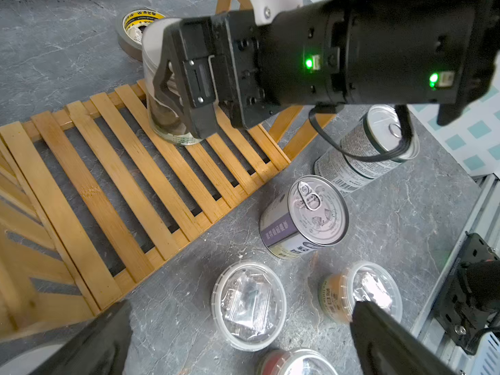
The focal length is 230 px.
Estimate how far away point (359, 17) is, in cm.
11.2
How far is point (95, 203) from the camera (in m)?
0.24
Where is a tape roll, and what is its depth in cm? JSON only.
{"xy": [133, 21], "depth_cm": 37.2}
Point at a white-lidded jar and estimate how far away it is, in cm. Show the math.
Location: (248, 299)
Opposite edges: (212, 317), (285, 294)
Size in pixels = √((285 - 212)² + (317 - 294)²) = 77 px
Real size ≈ 6.9 cm
Distance from the camera = focal length × real size / size in pixels = 230 × 6.9 / 77 = 20.6 cm
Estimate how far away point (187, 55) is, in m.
0.14
